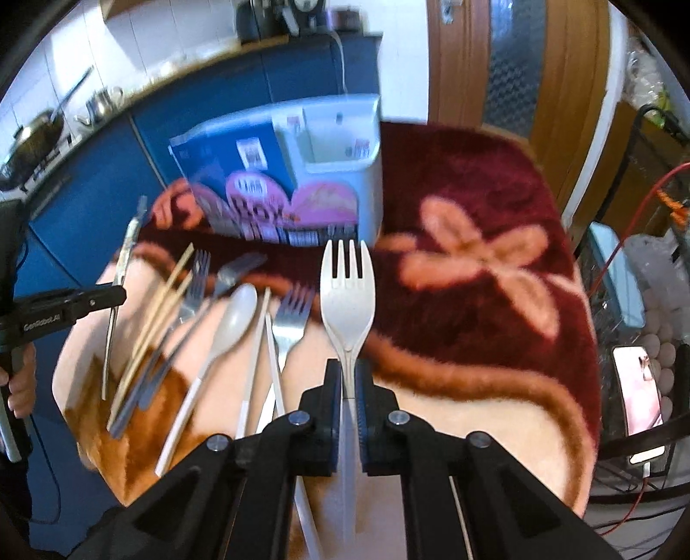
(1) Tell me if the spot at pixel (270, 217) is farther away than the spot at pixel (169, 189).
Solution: No
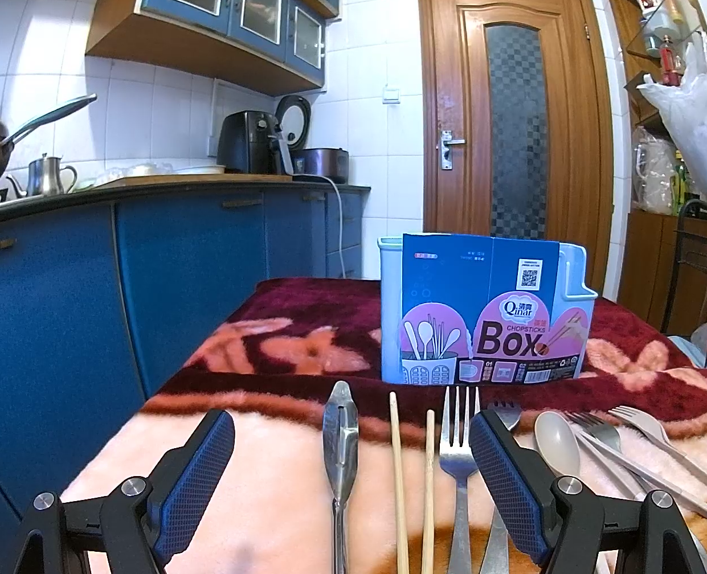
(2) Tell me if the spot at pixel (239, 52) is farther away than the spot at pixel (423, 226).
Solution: No
